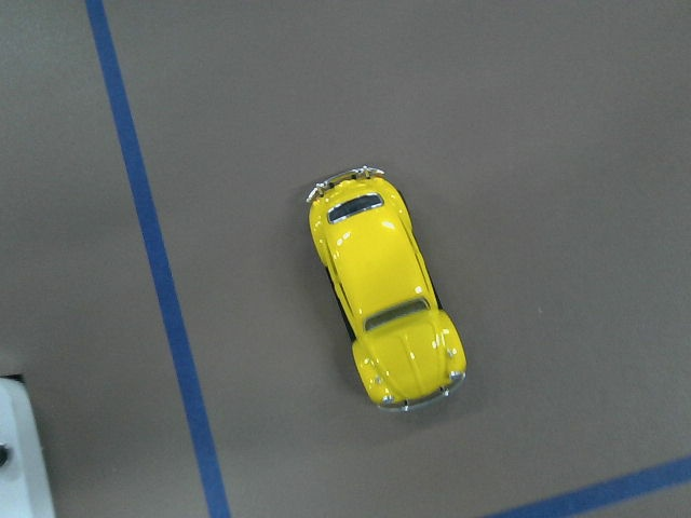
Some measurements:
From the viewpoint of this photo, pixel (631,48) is 267mm away.
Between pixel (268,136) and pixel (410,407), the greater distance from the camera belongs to pixel (268,136).
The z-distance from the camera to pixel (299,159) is 275mm.
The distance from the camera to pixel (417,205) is 265mm.
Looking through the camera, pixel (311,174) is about 273mm away.
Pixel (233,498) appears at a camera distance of 253mm.
